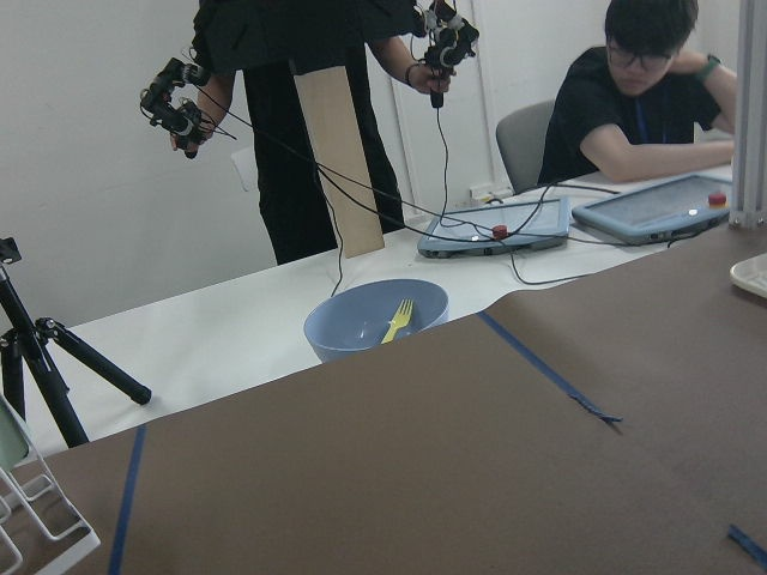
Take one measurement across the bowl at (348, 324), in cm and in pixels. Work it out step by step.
Physical size ≈ 19.6 cm
Edges: (305, 336), (444, 290)
Size in pixels = √((444 - 305)² + (336 - 290)²) = 146 px
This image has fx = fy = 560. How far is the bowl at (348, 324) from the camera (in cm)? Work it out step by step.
Distance = focal length × physical size / size in pixels = 560 × 19.6 / 146 = 75.2 cm
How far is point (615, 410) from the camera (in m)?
0.46
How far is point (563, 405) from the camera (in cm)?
48.0
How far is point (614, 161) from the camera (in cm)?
128.1
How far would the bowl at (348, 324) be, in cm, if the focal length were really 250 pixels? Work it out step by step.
Distance = focal length × physical size / size in pixels = 250 × 19.6 / 146 = 33.6 cm
